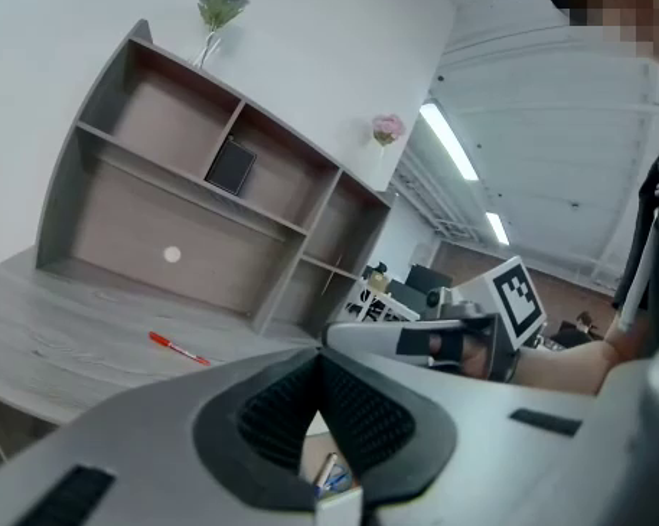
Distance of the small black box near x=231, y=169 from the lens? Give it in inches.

approximately 16.9 inches

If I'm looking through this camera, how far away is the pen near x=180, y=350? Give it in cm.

approximately 35.7 centimetres

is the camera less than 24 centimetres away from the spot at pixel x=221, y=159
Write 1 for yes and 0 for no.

0

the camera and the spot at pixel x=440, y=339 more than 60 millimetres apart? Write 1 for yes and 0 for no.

1

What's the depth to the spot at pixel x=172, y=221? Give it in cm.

approximately 46.4 centimetres

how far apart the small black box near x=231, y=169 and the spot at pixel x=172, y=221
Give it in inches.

approximately 8.3 inches

